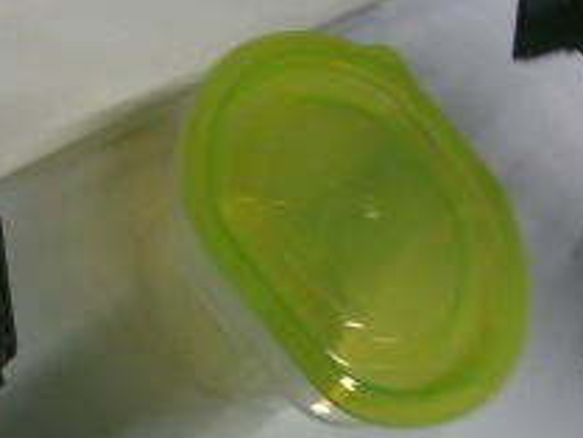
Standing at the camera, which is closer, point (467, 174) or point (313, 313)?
point (313, 313)

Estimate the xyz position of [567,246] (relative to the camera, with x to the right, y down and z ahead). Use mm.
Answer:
(140, 14, 318)

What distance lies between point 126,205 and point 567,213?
0.249 m

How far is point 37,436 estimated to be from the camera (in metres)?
0.141

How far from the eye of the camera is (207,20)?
0.221 meters

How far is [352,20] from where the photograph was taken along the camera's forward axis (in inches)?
11.83

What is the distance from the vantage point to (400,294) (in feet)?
0.487

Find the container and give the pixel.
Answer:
[341, 232]

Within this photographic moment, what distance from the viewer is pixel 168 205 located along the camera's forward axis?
19.2cm

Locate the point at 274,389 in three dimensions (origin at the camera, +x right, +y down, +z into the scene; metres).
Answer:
(-0.005, 0.052, 0.184)

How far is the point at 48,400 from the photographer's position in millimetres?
146

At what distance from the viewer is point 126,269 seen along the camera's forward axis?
0.174 meters

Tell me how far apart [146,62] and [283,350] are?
0.118 meters

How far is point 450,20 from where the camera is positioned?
14.15 inches

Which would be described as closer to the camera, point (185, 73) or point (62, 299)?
point (62, 299)

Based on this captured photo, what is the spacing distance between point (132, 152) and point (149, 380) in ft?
0.240

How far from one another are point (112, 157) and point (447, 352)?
0.373 ft

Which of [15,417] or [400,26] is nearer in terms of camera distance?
[15,417]
